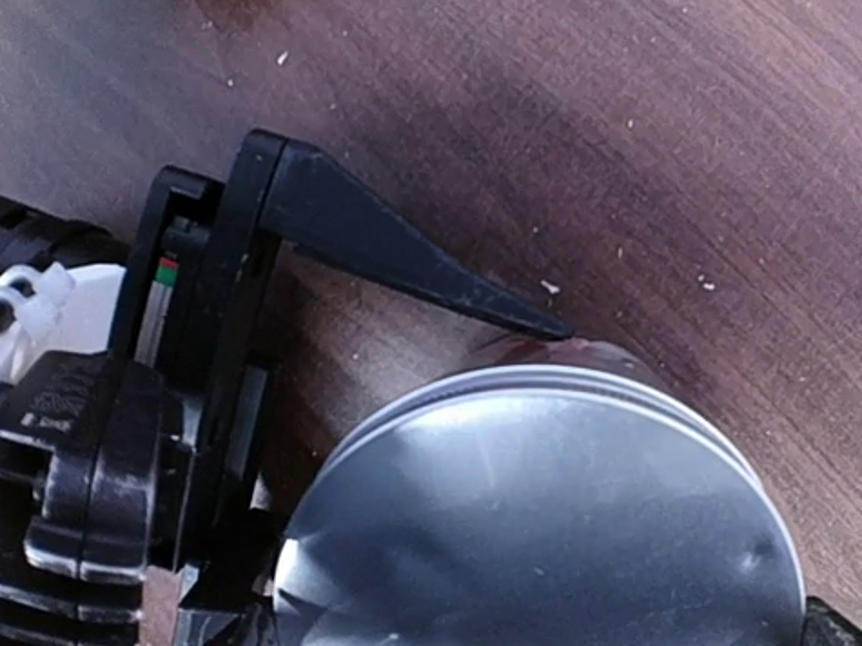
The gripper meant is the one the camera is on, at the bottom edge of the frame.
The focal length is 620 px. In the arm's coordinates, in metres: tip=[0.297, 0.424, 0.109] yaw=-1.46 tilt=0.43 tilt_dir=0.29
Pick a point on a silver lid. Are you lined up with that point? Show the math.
Silver lid: pixel (536, 559)
Spot straight below the gripper: (536, 644)
Gap right in the picture ≈ 0.001 m
Gap up in the picture ≈ 0.020 m
Picture right, in the arm's axes = (cos(yaw), sin(yaw)) = (cos(-1.46), sin(-1.46)) = (0.111, -0.994)
Picture up, in the arm's axes = (-sin(yaw), cos(yaw)) = (0.994, 0.111)
Move = gap right × picture right + gap up × picture up = 0.001 × (0.111, -0.994) + 0.020 × (0.994, 0.111) = (0.020, 0.001) m
New position = tip + move = (0.297, 0.424) + (0.020, 0.001) = (0.317, 0.425) m
Distance to move = √(0.020² + 0.001²) = 0.02002 m
Lined up (within 0.02 m)? 0.02002 ≥ 0.02, so no
